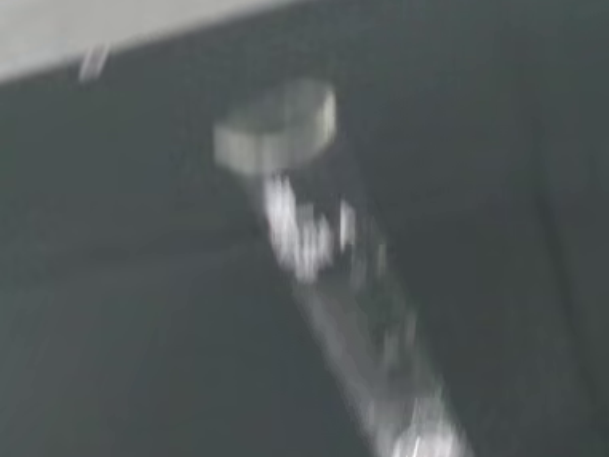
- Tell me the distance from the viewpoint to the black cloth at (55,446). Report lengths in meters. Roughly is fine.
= 0.47
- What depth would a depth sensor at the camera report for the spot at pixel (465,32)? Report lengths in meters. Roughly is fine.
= 0.69
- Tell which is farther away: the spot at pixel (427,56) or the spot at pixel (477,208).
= spot at pixel (427,56)
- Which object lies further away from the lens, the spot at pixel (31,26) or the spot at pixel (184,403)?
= spot at pixel (31,26)
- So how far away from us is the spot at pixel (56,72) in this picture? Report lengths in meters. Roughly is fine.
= 0.86
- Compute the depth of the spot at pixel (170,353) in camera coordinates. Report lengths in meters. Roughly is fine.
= 0.50
